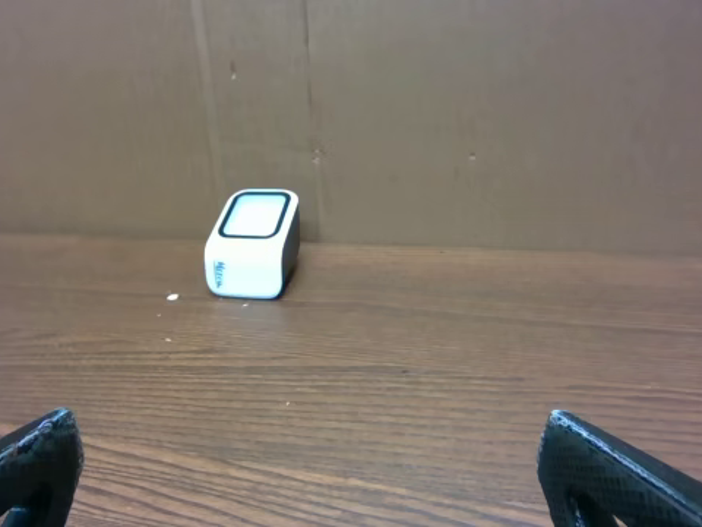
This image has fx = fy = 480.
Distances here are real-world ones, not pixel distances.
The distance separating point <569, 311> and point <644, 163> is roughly 0.213 m.
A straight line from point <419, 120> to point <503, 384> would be 0.335 m long.
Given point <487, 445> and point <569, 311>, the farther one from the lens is point <569, 311>.
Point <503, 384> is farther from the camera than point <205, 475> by 0.081 m.
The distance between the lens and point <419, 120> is 0.586 m.
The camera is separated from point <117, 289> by 0.555 m.
